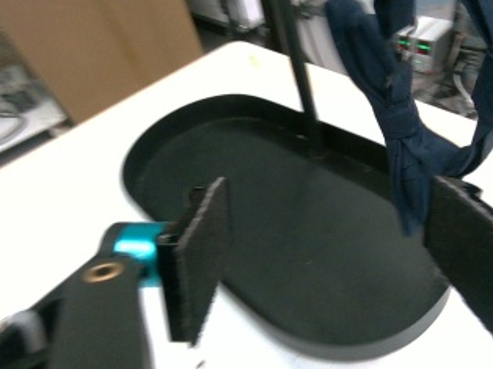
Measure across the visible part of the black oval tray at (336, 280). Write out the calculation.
Real span ≈ 15.1 cm
Edges: (229, 288), (371, 142)
Span in the image = √((371 - 229)² + (288 - 142)²) = 204 px
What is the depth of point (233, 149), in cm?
33.2
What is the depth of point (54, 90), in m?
1.517
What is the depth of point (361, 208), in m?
0.256
